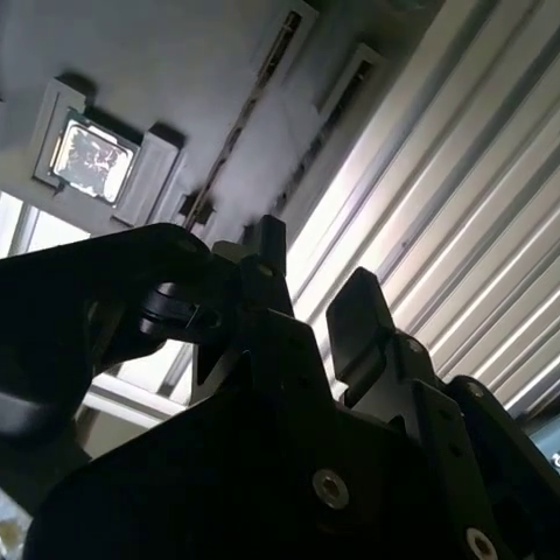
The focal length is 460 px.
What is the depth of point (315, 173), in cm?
24.1
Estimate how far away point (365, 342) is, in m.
0.123
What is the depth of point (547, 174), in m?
0.247
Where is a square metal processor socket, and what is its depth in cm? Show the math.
Pixel: (93, 160)
Endpoints: (57, 143), (129, 173)
Apparent size = √((129 - 57)² + (173 - 143)²) = 78 px
True size ≈ 3.7 cm
Distance from the camera = focal length × true size / apparent size = 460 × 3.7 / 78 = 21.8 cm
